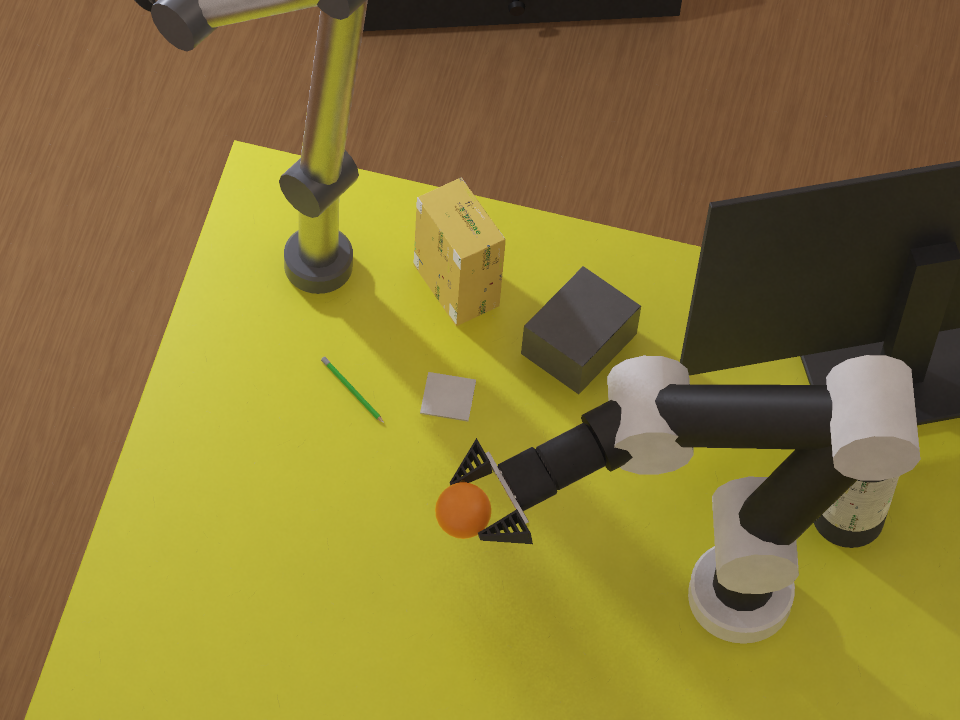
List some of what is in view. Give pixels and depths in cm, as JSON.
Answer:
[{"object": "pencil", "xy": [352, 389], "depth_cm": 385.1}, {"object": "tile", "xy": [448, 396], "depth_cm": 385.7}]

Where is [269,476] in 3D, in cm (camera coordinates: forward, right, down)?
(378.7, -25.4, 14.0)

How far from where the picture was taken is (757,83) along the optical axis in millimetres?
5005

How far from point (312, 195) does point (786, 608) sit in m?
0.746

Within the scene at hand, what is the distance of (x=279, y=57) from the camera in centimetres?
498.8

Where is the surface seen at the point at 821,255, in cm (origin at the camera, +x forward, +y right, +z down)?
(363.8, 39.5, -12.1)

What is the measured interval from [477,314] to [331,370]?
0.656 feet

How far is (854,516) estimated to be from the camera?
3.709 meters

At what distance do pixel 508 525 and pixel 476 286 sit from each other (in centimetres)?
42.5

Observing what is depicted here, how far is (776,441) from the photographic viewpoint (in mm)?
3434

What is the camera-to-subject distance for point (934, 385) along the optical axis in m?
3.891

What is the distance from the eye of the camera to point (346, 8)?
341.0 cm

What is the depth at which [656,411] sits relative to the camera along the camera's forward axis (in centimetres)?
352.2

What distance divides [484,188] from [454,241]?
1.070m

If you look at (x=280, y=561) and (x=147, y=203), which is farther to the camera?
(x=147, y=203)

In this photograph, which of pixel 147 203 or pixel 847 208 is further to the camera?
pixel 147 203

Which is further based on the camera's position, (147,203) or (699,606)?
(147,203)

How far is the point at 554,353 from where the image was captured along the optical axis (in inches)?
151.19
